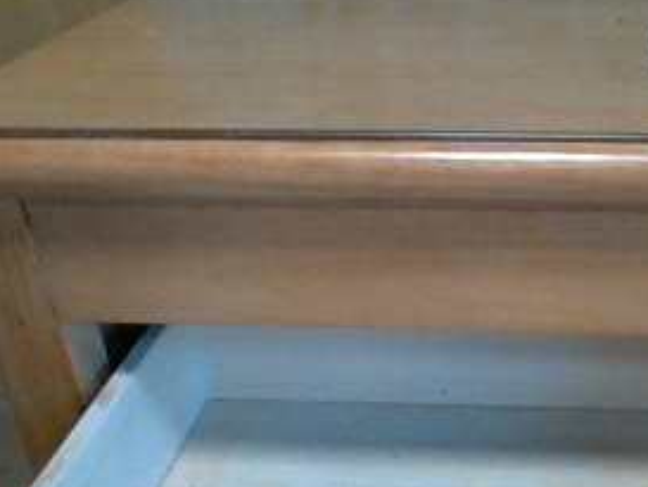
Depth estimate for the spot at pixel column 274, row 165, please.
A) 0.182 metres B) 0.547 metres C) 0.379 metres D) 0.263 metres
C) 0.379 metres
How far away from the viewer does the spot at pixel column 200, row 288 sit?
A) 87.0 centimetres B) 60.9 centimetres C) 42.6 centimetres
C) 42.6 centimetres
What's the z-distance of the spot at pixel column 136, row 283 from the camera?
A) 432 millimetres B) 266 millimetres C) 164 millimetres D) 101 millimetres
A) 432 millimetres
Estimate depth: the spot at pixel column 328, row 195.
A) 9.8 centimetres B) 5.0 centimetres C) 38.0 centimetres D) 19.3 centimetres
C) 38.0 centimetres
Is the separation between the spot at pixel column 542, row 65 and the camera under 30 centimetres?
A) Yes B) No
B) No
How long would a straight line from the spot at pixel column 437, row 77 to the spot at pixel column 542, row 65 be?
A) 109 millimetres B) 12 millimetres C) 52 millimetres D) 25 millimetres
C) 52 millimetres
